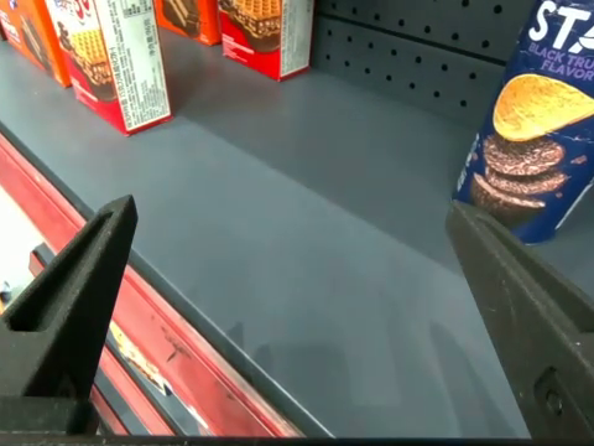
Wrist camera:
* **viewer distance to point (446, 406):** 197 mm
* **the grey shelf board near (280, 236) distance from viewpoint:** 270 mm
* **point (219, 188) depth value:** 301 mm
* **farther item, point (55, 385) vs point (516, 154):** point (516, 154)
